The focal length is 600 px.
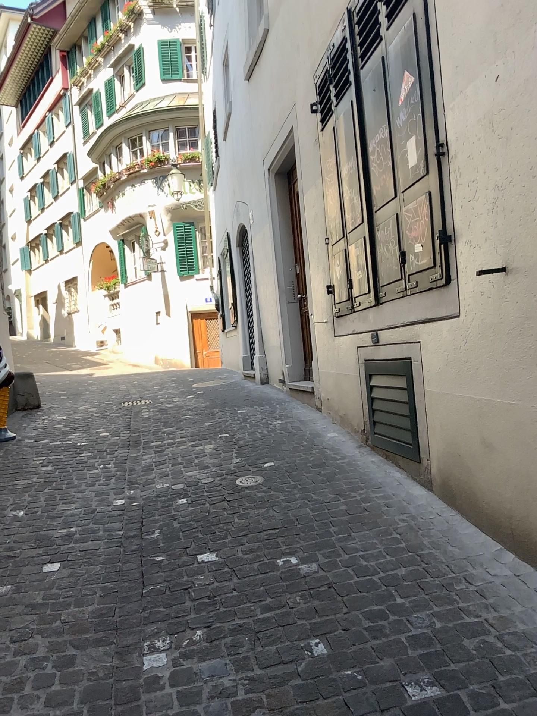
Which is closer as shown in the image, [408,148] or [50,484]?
[408,148]

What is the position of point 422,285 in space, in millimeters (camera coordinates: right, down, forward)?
(848, -392, 3318)

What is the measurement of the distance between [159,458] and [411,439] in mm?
2038

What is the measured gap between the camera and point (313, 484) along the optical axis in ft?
12.5

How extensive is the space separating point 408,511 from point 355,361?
164cm

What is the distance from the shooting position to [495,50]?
2.37 metres

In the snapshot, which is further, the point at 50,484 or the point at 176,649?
the point at 50,484

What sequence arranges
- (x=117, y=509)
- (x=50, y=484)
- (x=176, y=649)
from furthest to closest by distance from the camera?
(x=50, y=484)
(x=117, y=509)
(x=176, y=649)

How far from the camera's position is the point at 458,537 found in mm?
2861

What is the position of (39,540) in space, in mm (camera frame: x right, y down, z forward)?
(-1246, 994, 3232)

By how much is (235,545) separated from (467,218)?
6.37 ft

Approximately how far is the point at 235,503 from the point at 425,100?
2.47 metres

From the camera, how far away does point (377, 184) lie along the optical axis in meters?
3.81

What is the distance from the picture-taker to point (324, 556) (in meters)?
2.81

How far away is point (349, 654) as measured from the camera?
6.82 feet

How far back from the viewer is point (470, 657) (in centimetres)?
201

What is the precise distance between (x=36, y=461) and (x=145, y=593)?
2.50 metres

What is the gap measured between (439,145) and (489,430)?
1385 mm

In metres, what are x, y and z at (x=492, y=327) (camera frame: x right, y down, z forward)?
(0.97, -0.13, 2.62)

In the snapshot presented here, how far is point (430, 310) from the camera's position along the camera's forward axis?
324 centimetres

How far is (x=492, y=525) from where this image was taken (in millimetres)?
2807

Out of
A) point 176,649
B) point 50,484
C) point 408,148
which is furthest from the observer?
point 50,484
